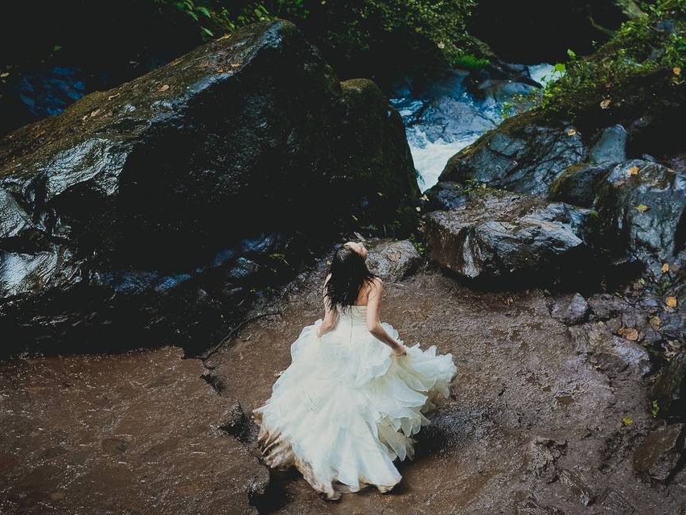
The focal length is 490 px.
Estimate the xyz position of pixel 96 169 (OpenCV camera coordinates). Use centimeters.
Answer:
(-271, -97, 543)

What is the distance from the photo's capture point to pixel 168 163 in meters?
5.84

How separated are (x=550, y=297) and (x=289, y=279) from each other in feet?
11.5

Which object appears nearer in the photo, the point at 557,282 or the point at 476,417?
the point at 476,417

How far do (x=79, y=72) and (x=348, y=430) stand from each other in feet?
24.5

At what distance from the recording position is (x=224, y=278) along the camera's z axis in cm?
640

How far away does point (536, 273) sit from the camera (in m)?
6.14

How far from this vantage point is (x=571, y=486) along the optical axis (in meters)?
3.71

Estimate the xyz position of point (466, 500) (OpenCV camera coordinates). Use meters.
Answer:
(0.93, 1.83, 3.63)

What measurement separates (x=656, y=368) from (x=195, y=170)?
5.63m

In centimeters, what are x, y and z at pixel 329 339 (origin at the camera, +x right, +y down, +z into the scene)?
(-11, 66, 396)

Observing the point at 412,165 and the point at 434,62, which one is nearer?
the point at 412,165

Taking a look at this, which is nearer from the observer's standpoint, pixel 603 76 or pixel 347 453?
pixel 347 453

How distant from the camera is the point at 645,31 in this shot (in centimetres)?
998

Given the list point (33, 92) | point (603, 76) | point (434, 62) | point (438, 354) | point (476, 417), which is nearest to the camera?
point (476, 417)

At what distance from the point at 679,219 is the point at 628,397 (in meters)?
2.86

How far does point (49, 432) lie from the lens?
4085mm

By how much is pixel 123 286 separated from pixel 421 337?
11.4ft

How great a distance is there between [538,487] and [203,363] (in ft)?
11.5

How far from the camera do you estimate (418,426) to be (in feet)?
13.0

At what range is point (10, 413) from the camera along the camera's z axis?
14.0 ft

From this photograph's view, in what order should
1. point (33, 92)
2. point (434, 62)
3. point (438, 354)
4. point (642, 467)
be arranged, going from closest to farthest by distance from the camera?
point (642, 467)
point (438, 354)
point (33, 92)
point (434, 62)

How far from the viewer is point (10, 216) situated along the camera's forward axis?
5.35 meters
